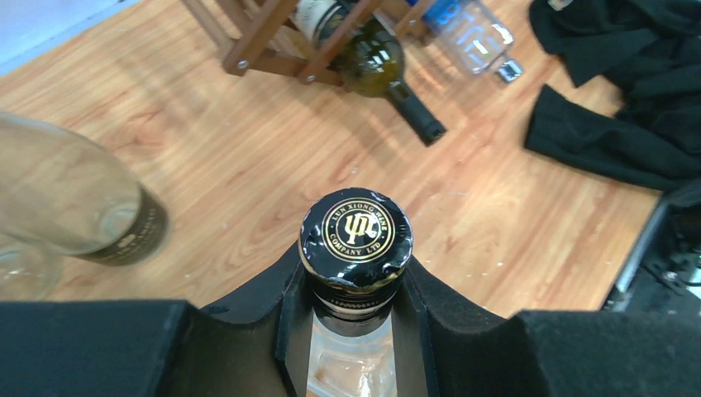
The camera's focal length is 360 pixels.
1. The surface at 53,117 is how far from the camera? I need it in cm.
Around 39.2 centimeters
2. Which is further into the scene, the surface at 309,260 or the surface at 489,330?
The surface at 309,260
3. What's the camera depth reading for the surface at 161,81? I need it in cm.
Around 42.9 centimeters
4. Range to the surface at 435,308? I need it in cm.
Around 7.9 centimeters
5. Distance of the surface at 161,81 relative to the surface at 53,117? I need it in cm.
Around 11.9 centimeters
6. Which sits further from the lens, the surface at 455,98 or the surface at 127,172?
The surface at 455,98
